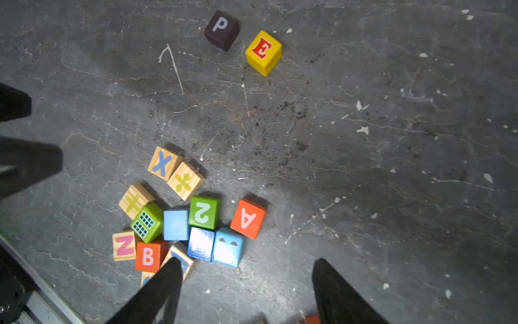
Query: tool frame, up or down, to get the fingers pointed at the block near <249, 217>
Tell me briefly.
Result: Move the gripper down.
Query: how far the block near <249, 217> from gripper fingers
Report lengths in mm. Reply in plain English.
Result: Straight-line range from the fingertips to the block near <249, 217>: 93 millimetres.
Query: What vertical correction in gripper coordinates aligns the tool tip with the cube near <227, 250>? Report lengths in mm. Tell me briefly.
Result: It's 70 millimetres down in the gripper's frame.
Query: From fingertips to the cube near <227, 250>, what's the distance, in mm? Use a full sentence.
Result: Distance from the claw tips to the cube near <227, 250> is estimated at 99 millimetres.
